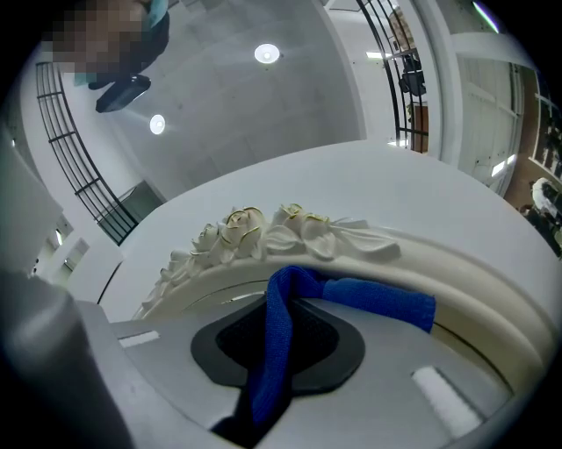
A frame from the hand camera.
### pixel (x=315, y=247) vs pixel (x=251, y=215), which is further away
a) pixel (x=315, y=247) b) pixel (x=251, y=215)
b) pixel (x=251, y=215)

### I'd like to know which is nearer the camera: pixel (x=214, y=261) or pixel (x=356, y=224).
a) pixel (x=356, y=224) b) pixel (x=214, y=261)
a) pixel (x=356, y=224)

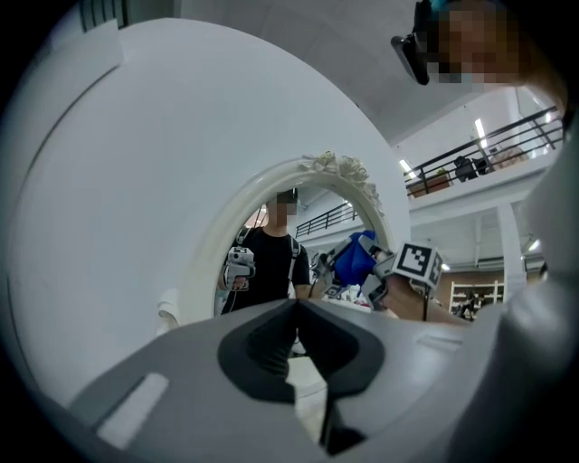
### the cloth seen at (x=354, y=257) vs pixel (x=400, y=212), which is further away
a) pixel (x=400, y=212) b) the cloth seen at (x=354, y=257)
a) pixel (x=400, y=212)

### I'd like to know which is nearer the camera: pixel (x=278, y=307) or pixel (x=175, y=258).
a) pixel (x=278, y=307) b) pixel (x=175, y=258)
a) pixel (x=278, y=307)

